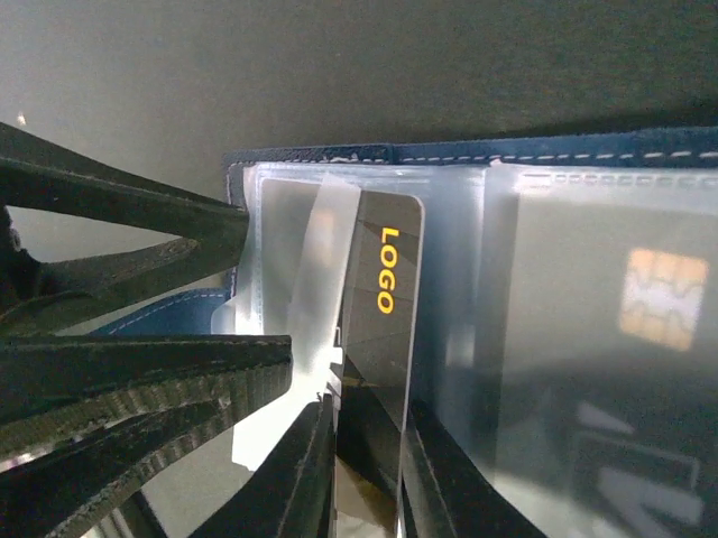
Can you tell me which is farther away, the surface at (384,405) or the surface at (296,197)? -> The surface at (296,197).
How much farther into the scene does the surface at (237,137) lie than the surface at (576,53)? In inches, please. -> 2.1 inches.
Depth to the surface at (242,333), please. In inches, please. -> 5.2 inches.
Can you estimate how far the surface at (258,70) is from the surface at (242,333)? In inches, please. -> 2.9 inches.
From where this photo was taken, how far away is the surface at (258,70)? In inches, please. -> 4.4 inches.
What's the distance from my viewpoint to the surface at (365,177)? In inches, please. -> 3.6 inches.
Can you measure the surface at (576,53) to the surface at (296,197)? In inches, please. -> 2.5 inches.
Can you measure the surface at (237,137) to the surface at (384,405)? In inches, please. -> 3.3 inches.
